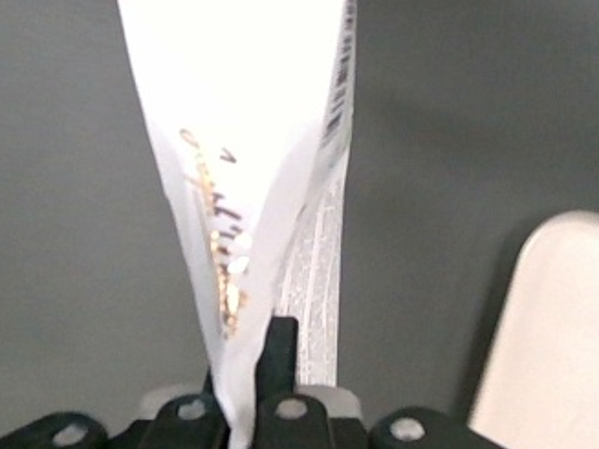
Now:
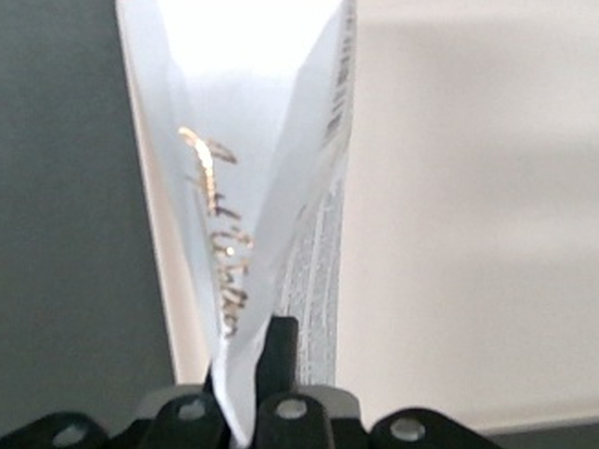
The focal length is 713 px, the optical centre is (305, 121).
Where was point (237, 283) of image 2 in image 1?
moved
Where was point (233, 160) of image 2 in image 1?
moved
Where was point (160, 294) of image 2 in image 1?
out of view
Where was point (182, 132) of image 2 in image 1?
moved
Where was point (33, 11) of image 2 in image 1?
[452, 230]
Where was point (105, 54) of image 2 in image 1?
[490, 281]
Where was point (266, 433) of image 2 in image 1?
on the gripper
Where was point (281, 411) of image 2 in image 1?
on the gripper
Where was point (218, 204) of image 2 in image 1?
moved
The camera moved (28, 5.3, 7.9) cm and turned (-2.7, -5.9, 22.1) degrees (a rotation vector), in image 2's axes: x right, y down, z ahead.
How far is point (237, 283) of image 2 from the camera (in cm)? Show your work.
Same point in image 1: it moved, so can't triangulate
Estimated depth ≈ 11.8 cm
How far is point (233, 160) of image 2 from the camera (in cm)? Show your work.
Same point in image 1: it moved, so can't triangulate
Estimated depth ≈ 11.7 cm
